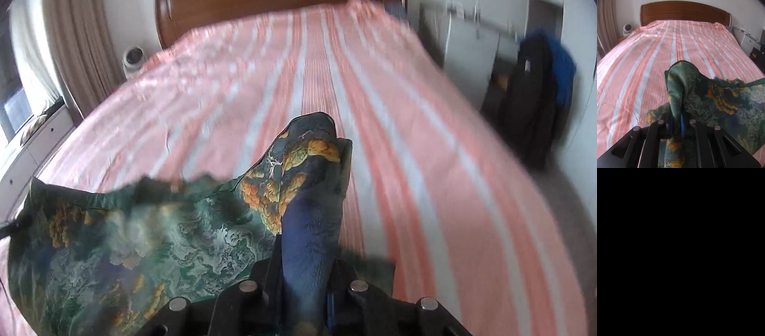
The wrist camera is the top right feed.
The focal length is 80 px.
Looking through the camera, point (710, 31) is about 39.8 inches away.
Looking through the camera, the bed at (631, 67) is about 12.5 inches away.
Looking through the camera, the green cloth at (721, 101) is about 7.5 inches away.
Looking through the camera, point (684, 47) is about 20.6 inches away.
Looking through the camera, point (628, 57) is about 14.5 inches away.
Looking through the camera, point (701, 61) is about 16.0 inches away.
